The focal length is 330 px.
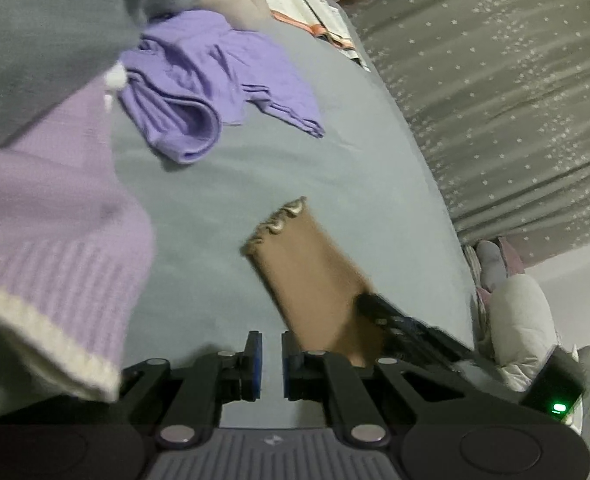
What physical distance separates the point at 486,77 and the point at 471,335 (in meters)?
1.78

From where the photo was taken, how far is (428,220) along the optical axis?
821 millimetres

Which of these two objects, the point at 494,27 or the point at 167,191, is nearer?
the point at 167,191

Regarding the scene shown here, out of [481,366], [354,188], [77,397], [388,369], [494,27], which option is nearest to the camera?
[77,397]

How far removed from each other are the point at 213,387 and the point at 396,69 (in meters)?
2.39

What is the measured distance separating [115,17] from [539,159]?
8.126 ft

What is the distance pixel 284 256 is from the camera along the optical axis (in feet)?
0.80

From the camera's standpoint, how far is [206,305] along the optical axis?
18.0cm

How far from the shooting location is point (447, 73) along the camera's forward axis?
1.84 meters

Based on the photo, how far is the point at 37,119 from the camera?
100mm

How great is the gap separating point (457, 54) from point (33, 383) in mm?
2463

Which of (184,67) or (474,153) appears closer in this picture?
(184,67)

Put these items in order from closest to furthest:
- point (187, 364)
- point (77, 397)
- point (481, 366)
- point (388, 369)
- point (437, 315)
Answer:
point (77, 397) → point (388, 369) → point (187, 364) → point (481, 366) → point (437, 315)

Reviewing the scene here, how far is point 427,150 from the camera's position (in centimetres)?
210.5

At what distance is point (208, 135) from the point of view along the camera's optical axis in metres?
0.21

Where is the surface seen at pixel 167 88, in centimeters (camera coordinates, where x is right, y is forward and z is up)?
(-8.6, 19.4, 10.6)

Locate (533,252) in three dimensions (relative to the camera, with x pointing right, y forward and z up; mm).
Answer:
(1880, 2052, -61)

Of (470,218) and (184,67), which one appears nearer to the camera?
(184,67)

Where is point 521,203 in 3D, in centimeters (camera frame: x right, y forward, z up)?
(163.7, 191.6, 29.2)

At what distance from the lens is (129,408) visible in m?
0.06

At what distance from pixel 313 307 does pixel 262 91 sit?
0.21 meters

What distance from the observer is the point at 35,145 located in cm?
10.2

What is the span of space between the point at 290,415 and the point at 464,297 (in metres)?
0.97
